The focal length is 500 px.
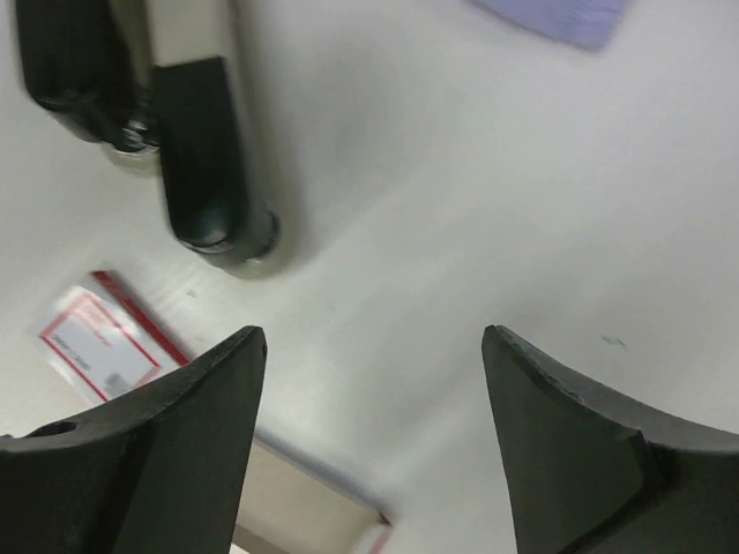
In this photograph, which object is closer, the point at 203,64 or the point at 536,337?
the point at 203,64

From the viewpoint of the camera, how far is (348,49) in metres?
0.21

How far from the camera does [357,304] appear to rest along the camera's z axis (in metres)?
0.21

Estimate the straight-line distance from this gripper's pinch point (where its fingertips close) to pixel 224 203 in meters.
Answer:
0.06

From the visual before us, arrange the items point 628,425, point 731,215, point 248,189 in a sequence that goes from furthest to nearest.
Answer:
point 731,215 → point 248,189 → point 628,425

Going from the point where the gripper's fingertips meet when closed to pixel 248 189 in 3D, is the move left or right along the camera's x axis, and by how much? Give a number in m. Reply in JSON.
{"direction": "left", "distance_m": 0.038}

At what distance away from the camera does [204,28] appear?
0.16 m

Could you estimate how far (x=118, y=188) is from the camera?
212mm

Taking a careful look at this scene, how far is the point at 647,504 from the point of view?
2.34 inches

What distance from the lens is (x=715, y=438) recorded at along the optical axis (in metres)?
0.07

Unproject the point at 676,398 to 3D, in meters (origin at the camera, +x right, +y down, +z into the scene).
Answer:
(0.128, 0.051, 0.205)

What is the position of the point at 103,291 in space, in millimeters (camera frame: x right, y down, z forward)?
(-106, 6, 201)

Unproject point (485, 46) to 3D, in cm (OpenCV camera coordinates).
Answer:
(4.8, -9.6, 20.7)

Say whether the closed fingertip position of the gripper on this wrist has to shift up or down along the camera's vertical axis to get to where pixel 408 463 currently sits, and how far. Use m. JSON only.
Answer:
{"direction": "down", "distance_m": 0.061}

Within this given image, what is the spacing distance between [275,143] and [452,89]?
0.253 feet

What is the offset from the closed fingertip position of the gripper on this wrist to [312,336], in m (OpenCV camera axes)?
(-0.025, 0.008, 0.060)

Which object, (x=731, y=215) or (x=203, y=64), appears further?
(x=731, y=215)

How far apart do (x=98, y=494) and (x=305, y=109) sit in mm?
177

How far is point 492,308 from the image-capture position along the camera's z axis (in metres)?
0.21

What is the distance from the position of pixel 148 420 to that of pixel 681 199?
215 millimetres

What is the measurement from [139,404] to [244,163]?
0.293 ft

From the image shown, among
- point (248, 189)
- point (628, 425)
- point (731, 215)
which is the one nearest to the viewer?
point (628, 425)

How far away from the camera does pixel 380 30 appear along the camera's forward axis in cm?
20.8

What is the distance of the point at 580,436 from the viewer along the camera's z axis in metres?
0.08

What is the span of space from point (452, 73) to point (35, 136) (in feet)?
0.58

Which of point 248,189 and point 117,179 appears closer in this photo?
point 248,189

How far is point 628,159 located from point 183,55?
17.5 centimetres
